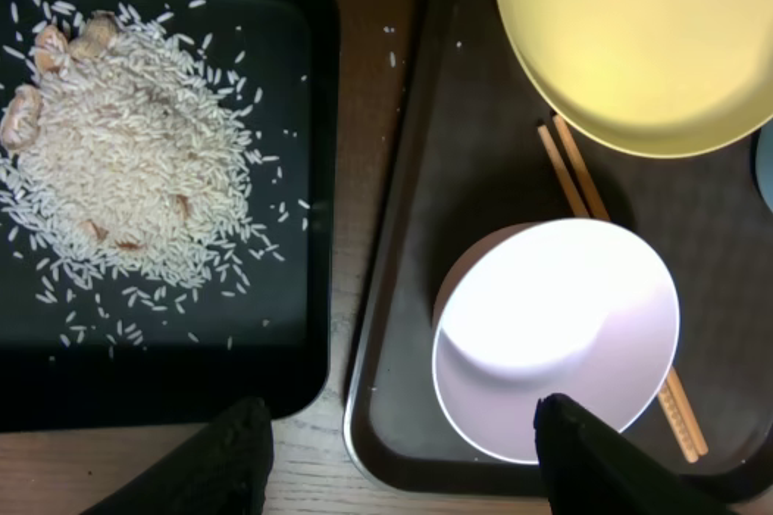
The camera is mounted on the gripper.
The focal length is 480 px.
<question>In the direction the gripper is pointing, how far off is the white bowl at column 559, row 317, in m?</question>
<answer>0.148m.</answer>
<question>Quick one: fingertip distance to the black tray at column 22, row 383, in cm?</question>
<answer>20.8cm.</answer>
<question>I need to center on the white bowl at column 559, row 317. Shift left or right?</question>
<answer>Right.</answer>
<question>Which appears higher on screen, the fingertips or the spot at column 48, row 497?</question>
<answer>The fingertips.</answer>
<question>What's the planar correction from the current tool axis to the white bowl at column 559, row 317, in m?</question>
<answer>Right 0.087m and down 0.075m.</answer>
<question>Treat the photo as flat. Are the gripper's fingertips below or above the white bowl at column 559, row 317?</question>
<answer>Below.</answer>
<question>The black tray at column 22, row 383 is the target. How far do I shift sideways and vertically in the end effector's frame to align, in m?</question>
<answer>Left 0.170m and down 0.075m.</answer>
